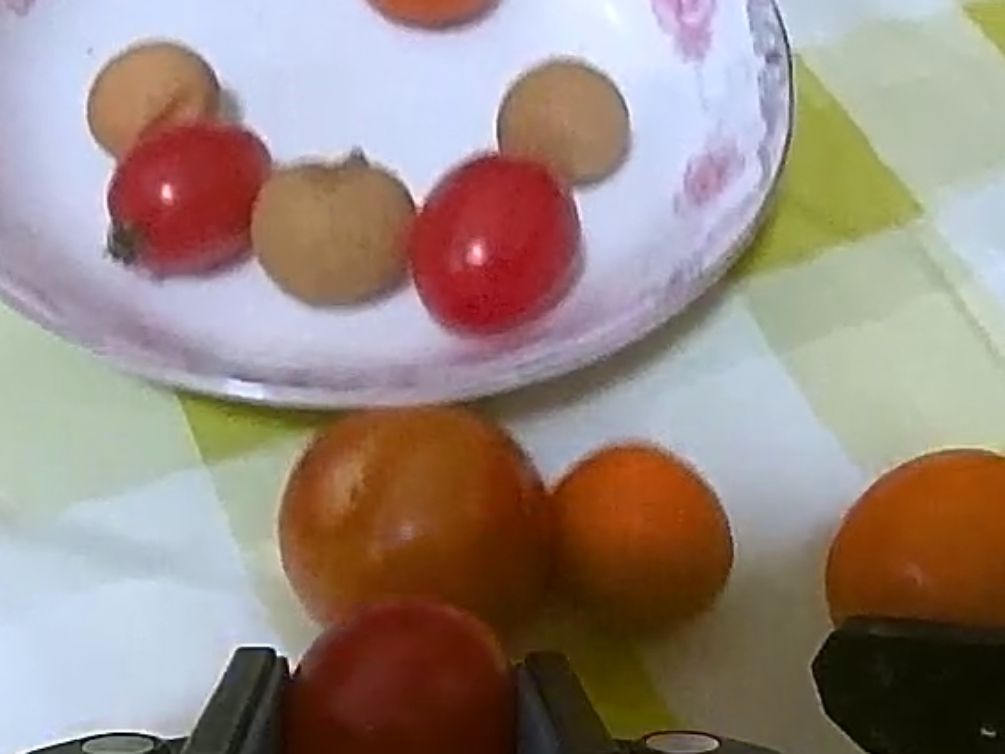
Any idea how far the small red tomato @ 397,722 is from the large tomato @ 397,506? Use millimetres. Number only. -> 60
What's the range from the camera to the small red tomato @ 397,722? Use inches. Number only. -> 5.6
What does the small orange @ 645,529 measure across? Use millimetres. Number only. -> 29
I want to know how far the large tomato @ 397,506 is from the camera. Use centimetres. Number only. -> 20.0
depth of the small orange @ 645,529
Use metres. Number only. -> 0.212
